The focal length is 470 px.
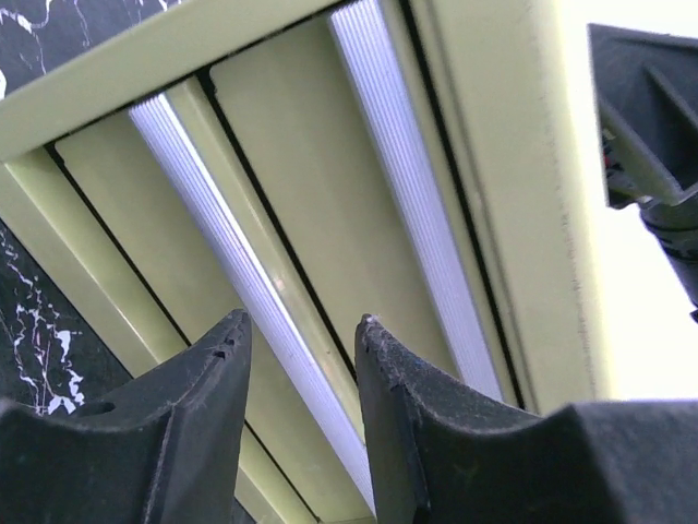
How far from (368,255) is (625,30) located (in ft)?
0.439

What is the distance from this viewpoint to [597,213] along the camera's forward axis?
0.450 ft

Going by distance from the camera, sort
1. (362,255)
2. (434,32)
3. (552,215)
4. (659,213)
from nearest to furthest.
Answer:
(434,32), (552,215), (362,255), (659,213)

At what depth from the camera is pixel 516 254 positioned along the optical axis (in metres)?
0.143

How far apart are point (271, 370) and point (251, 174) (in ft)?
0.291

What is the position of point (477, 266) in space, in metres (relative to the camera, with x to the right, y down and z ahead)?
(0.041, 0.002, 0.157)

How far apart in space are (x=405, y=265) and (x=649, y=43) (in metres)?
0.131

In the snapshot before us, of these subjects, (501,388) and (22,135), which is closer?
(22,135)

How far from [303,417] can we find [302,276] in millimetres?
80

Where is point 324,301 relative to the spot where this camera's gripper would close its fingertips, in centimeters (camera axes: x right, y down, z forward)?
(0.6, -0.4, 3.2)

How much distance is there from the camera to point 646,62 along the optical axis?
19.3cm

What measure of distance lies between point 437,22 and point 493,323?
0.325 ft

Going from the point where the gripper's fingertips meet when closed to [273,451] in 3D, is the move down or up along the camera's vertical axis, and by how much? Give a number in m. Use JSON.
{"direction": "down", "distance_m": 0.077}

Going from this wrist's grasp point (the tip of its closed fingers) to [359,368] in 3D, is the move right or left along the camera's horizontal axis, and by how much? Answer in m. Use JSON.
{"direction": "right", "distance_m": 0.018}

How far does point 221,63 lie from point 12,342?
108mm

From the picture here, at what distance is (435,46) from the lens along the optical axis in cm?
11.5

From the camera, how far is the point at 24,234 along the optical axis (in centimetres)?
14.8

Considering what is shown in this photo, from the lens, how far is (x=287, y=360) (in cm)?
17.5

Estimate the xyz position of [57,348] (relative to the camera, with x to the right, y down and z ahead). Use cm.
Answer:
(-10.2, 3.0, 15.5)

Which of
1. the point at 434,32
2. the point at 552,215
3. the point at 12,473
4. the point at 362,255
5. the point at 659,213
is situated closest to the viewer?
the point at 12,473

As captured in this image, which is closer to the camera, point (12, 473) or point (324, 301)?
point (12, 473)

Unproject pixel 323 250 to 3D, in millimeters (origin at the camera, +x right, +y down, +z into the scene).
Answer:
(-9, -4, 167)

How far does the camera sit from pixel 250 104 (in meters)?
0.138

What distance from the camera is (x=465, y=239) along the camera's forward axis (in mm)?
151

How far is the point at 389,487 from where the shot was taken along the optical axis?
84 mm

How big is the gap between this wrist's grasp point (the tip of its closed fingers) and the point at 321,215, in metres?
0.037

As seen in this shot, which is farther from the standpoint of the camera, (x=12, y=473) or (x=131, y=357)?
(x=131, y=357)
